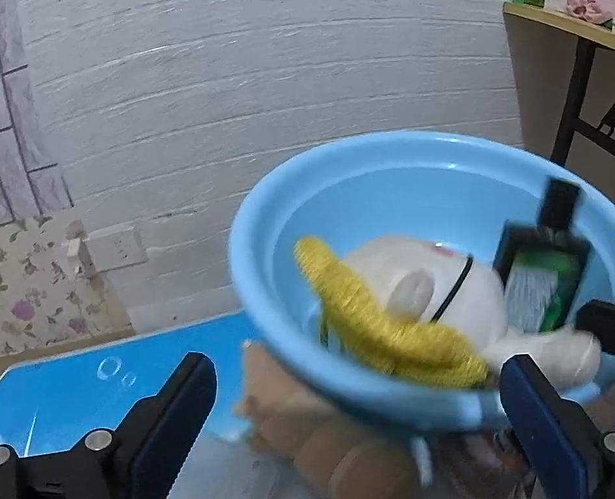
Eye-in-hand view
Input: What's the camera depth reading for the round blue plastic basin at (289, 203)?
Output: 26.6 centimetres
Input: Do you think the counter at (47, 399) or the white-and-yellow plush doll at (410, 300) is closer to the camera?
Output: the white-and-yellow plush doll
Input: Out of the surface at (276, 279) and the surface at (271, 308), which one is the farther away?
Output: the surface at (276, 279)
